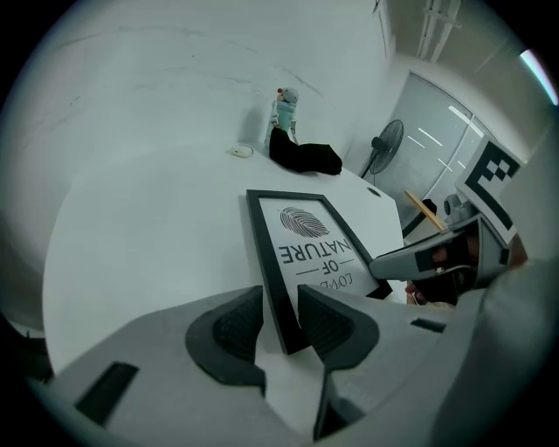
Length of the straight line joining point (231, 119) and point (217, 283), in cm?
48.2

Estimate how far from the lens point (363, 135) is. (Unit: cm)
161.0

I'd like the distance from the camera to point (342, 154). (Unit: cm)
159.0

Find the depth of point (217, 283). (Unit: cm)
11.0

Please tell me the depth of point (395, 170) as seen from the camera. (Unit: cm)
156.8

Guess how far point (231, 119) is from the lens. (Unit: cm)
35.9

